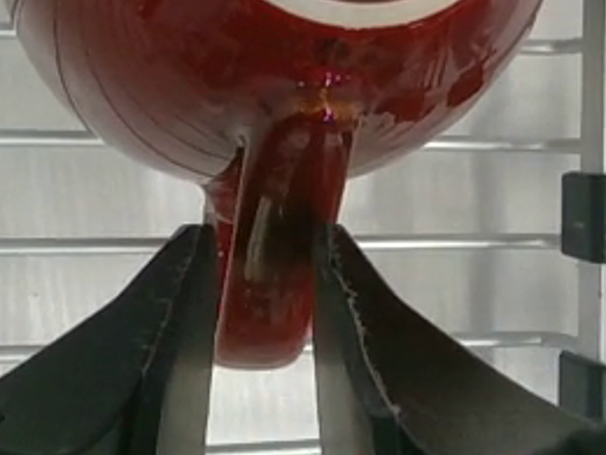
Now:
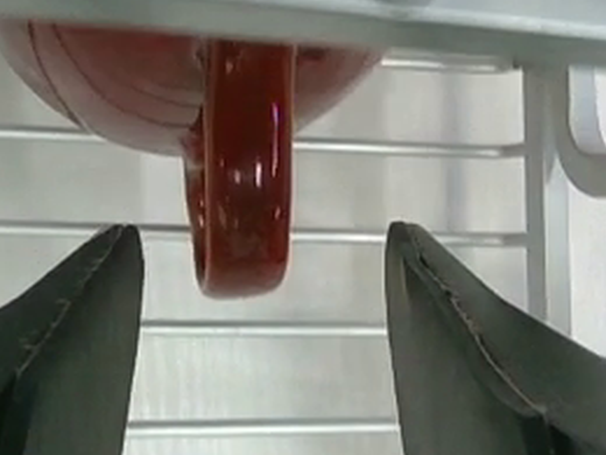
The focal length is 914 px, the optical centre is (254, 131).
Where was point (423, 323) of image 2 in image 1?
on the gripper
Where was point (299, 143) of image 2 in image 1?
out of view
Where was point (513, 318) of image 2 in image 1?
on the gripper
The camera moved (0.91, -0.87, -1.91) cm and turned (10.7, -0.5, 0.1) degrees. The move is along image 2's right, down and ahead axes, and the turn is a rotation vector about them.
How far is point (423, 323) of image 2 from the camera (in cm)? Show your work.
In image 1: it moves with the camera, so can't triangulate
Depth by eye ≈ 11.0 cm
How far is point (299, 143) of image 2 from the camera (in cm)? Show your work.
In image 1: out of view, so can't triangulate
Depth by eye ≈ 27.8 cm
